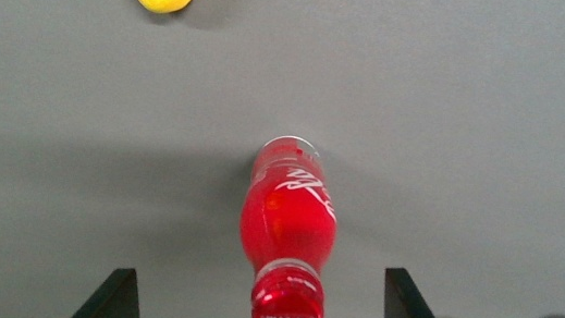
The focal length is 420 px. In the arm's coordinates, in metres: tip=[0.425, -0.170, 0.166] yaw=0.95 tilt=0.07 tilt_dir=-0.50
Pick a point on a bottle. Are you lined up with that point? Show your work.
Bottle: pixel (287, 223)
Spot straight below the gripper: (260, 236)
Gap right in the image ~ 0.012 m
Gap up in the image ~ 0.002 m
Image right, in the arm's axes = (cos(yaw), sin(yaw)) = (cos(0.95), sin(0.95)) = (0.582, 0.813)
Image up, in the arm's axes = (-sin(yaw), cos(yaw)) = (-0.813, 0.582)
Move = gap right * image right + gap up * image up = 0.012 * (0.582, 0.813) + 0.002 * (-0.813, 0.582) = (0.005, 0.011) m
Goal = tip + move = (0.425, -0.170) + (0.005, 0.011) = (0.430, -0.159) m
Length of the move = sqrt(0.005**2 + 0.011**2) = 0.012 m
Lined up (within 0.02 m)? 0.012 < 0.02, so yes
